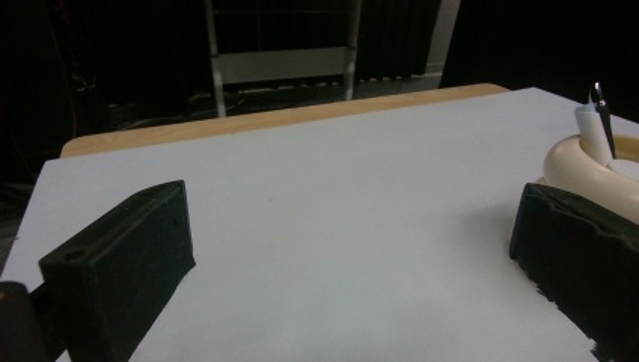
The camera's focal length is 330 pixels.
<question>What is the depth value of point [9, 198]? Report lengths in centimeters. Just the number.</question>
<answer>108.8</answer>
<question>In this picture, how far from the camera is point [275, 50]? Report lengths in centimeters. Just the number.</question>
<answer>172.2</answer>
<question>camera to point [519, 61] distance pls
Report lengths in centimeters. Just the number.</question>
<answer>114.6</answer>
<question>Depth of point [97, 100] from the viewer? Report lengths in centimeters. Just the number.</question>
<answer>155.0</answer>
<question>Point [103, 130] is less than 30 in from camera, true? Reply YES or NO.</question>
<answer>NO</answer>
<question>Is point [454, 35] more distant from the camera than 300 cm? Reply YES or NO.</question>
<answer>NO</answer>
